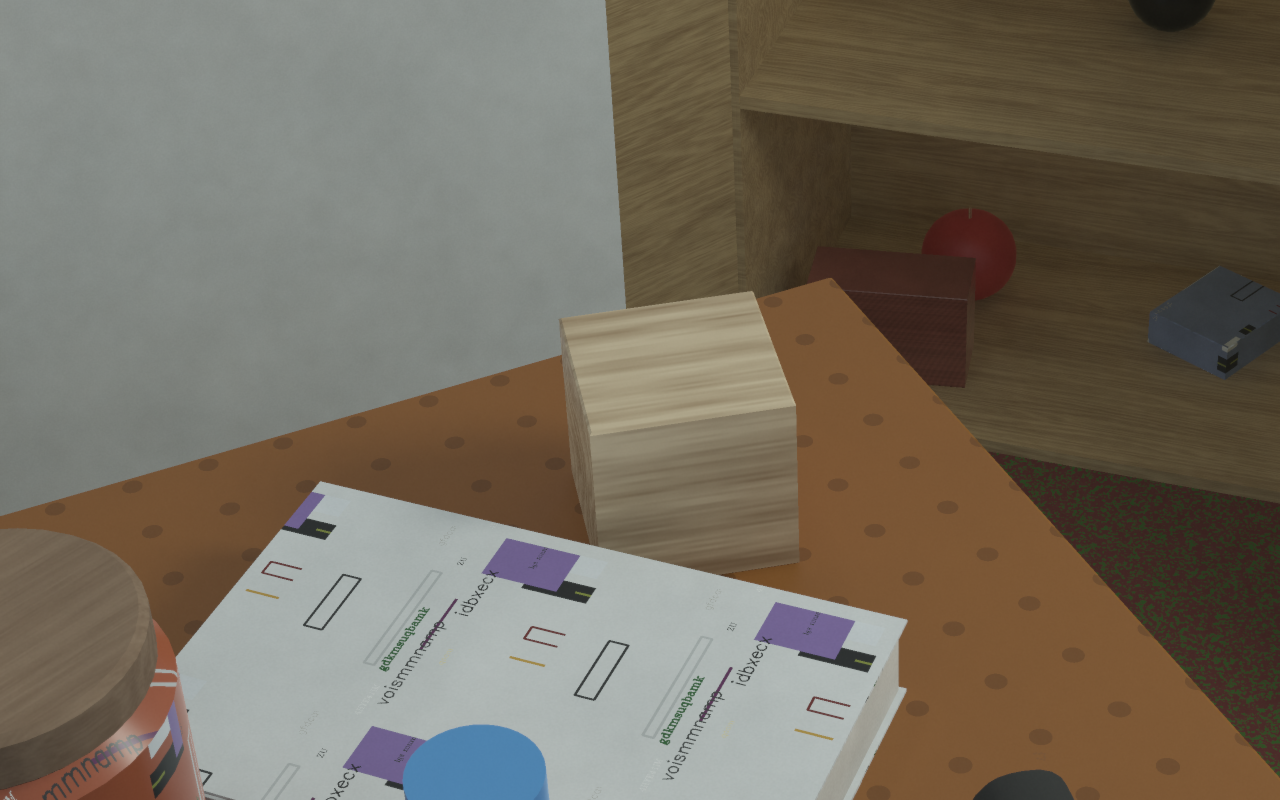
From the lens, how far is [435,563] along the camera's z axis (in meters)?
0.772

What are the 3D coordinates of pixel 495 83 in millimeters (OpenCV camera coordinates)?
(-61, -133, 1114)

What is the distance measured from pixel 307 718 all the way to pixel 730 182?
4.234ft

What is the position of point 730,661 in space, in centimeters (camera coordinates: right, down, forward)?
(2.5, 7.2, 73.2)

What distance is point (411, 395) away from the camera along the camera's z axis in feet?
3.886

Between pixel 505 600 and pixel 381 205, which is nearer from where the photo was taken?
pixel 505 600

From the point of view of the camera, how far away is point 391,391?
117.9 centimetres

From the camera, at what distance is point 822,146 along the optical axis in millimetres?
2176

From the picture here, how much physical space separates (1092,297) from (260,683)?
60.54 inches

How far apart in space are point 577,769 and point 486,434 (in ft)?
0.622

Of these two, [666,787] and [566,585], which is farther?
[566,585]

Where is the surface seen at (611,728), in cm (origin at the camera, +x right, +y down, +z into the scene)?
(-0.8, 8.8, 71.3)

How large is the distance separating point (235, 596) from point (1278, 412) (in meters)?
1.422

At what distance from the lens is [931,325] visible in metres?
2.066

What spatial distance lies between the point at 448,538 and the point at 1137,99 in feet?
4.012

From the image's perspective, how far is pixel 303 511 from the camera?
2.608 feet

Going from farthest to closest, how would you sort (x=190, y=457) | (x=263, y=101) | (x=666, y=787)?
(x=190, y=457) → (x=263, y=101) → (x=666, y=787)

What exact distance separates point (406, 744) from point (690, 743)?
0.076m

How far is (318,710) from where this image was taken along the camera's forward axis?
72.5 centimetres

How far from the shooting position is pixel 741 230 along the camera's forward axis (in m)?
2.006

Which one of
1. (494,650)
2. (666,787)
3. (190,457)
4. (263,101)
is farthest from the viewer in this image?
(190,457)

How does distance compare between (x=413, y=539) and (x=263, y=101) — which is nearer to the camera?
(x=413, y=539)

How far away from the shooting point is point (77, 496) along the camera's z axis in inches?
33.51
